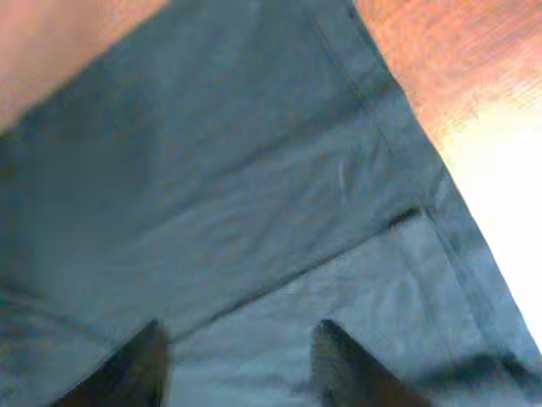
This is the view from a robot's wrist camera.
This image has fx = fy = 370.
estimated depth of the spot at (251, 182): 29.1 cm
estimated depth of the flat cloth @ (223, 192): 29.8 cm
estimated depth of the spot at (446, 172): 25.8 cm
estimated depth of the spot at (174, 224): 31.2 cm
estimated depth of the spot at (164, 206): 31.2 cm
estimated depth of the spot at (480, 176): 25.3 cm
